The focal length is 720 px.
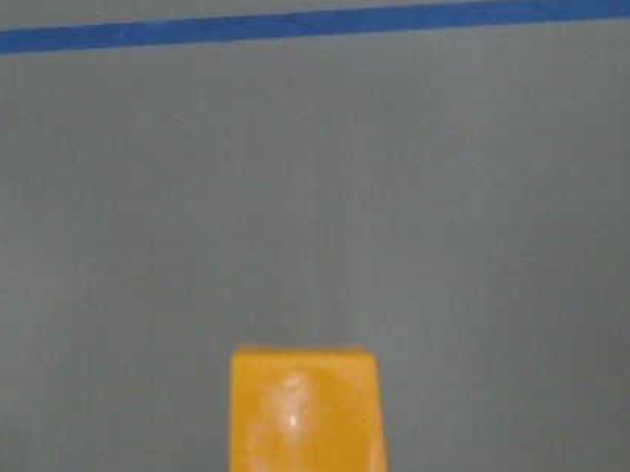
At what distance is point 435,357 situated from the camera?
0.292 m

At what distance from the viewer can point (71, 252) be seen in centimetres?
29.0

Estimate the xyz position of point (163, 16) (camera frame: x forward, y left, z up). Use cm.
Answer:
(28.6, 6.2, 9.0)

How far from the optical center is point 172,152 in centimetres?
28.9

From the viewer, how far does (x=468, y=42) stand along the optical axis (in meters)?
0.288

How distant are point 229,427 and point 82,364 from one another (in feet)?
0.212

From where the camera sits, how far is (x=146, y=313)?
0.954 ft

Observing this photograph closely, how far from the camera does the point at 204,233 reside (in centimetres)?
29.0

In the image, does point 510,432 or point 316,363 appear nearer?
point 316,363

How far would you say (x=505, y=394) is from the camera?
0.293 metres

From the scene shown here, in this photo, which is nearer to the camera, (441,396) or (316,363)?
(316,363)

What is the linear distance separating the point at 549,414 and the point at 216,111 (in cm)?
17.6

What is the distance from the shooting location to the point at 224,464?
293 mm

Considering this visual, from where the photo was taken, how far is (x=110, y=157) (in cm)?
28.9

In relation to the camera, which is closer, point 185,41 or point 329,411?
point 329,411

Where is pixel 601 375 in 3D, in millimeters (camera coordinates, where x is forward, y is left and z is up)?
(293, -109, -53)

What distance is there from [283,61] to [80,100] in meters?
0.085

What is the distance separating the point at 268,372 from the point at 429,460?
16.1 cm

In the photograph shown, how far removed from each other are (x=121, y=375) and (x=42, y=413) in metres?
0.036

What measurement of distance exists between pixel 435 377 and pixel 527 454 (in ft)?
0.148

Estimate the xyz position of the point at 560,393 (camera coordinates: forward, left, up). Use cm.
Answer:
(29.3, -9.4, -6.0)
